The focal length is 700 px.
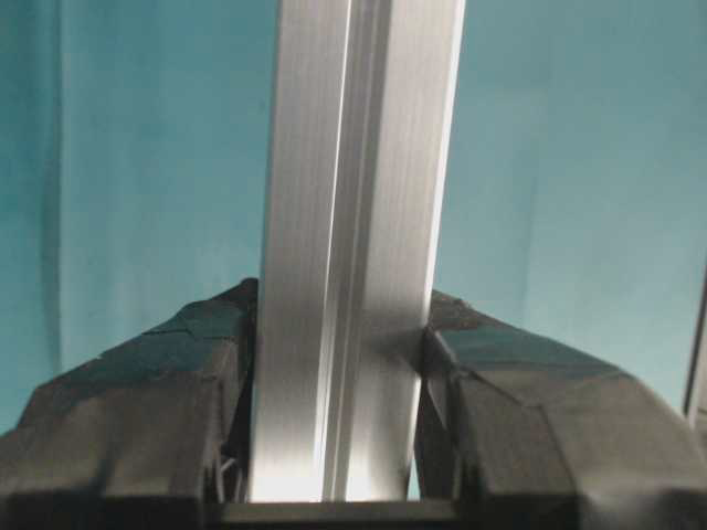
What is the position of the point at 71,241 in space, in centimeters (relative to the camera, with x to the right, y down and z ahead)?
(-14.6, -1.0, 38.1)

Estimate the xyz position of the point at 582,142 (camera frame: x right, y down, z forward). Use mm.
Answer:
(164, -80, 475)

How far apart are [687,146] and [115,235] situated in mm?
386

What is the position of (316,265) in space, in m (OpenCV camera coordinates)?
(-0.004, 0.001, 0.114)

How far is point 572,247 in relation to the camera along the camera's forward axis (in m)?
0.48

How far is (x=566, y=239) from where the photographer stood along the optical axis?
483 millimetres

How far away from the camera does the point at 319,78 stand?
108 millimetres

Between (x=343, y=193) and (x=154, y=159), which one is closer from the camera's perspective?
(x=343, y=193)

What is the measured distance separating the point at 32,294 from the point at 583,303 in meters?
0.36

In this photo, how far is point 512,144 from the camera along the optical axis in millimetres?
465

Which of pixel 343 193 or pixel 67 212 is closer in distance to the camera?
pixel 343 193

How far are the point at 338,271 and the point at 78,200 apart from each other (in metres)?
0.30

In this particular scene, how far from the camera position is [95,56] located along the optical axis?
36.7cm

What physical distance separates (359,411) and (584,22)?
16.55 inches

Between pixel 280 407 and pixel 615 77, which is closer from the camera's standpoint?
pixel 280 407

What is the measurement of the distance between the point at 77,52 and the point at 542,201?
0.995 feet

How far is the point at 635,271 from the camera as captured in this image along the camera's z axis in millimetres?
497

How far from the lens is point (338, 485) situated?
4.85 inches

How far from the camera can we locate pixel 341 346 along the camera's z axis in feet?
0.39

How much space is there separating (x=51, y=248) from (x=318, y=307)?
30.7 cm

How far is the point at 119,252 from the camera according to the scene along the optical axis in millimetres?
384
